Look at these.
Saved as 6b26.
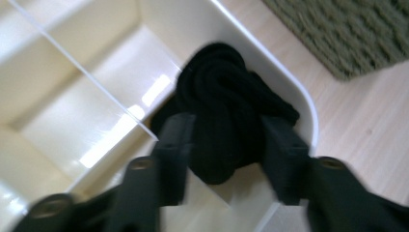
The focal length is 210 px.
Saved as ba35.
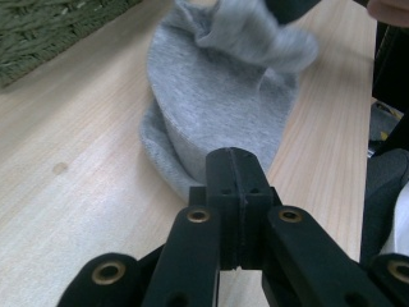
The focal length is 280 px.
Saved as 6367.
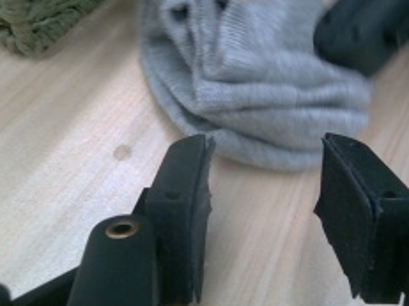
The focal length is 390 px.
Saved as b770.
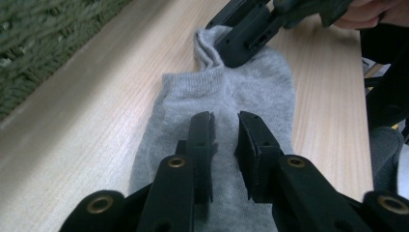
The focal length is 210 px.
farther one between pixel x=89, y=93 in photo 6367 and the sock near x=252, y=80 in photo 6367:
pixel x=89, y=93 in photo 6367
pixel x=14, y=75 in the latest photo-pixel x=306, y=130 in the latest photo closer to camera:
pixel x=14, y=75 in the latest photo
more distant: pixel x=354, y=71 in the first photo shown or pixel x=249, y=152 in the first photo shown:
pixel x=354, y=71 in the first photo shown
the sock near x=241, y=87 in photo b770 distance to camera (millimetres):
122
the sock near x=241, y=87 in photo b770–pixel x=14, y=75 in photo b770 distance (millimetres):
110
